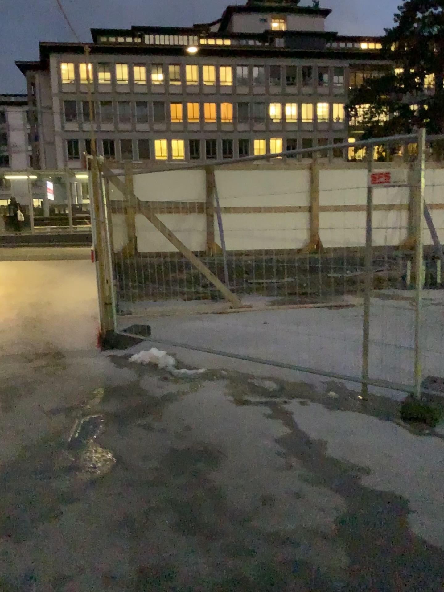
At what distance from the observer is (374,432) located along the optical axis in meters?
3.26

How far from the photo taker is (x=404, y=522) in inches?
91.7

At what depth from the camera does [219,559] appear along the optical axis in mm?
2127

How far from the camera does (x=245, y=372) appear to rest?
4.47 meters

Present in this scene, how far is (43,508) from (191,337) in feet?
8.46

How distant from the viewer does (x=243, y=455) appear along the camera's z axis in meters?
3.00

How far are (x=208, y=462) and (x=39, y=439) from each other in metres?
1.22

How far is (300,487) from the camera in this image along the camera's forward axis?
2.63m

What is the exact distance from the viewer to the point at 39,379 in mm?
4520

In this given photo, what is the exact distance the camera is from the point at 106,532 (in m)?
2.32

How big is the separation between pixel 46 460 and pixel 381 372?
2526 mm

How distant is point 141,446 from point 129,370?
5.17ft

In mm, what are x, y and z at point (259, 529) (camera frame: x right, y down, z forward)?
(178, 1128, 2301)

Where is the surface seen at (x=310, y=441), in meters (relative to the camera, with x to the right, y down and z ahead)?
(0.57, 0.98, 3.15)

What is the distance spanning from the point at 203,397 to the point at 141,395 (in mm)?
528

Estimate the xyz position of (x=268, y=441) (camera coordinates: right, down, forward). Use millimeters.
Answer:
(306, 985, 3168)

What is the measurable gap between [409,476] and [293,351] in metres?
2.05

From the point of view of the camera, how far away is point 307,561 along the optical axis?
209 cm
